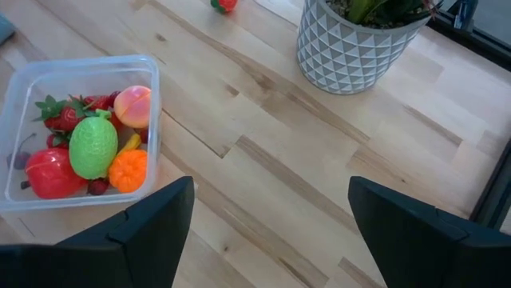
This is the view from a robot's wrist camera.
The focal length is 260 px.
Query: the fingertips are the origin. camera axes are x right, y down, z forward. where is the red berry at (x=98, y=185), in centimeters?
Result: (-19.5, 3.1, 19.5)
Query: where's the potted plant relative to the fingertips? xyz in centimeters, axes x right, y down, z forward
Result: (9.2, -12.8, 14.8)
